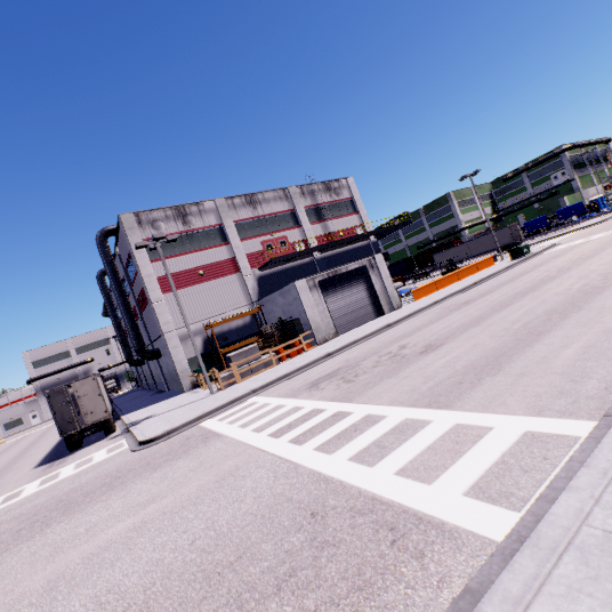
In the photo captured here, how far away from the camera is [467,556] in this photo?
4140mm

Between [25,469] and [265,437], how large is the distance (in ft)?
67.0

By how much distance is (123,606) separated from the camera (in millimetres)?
5618

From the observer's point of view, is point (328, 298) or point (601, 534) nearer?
point (601, 534)

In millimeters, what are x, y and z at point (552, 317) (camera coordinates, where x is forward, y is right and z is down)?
(12001, 8083, 382)

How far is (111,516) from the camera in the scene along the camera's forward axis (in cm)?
945

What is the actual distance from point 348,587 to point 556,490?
2751mm

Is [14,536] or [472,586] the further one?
[14,536]

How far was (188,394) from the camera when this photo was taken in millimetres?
26658

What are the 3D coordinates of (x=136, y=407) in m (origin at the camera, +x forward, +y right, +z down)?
(32.11, -14.77, 8.76)

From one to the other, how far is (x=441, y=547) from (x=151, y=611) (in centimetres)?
413

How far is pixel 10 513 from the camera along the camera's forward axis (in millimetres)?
13600

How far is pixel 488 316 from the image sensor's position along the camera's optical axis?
15.8m

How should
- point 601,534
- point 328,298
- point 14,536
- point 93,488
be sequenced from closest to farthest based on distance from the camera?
point 601,534
point 14,536
point 93,488
point 328,298

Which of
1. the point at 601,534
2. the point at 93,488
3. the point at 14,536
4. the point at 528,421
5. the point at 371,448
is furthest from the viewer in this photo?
the point at 93,488

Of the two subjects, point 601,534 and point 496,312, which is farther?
point 496,312

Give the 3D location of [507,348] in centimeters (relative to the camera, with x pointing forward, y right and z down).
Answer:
(1064, 585, 123)

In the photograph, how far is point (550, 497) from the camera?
4419 mm

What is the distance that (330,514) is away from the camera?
5.92 metres

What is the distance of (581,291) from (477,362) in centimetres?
700

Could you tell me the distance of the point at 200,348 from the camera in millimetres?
29966

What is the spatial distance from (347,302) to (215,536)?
2280 cm

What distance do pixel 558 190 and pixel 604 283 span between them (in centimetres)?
7758
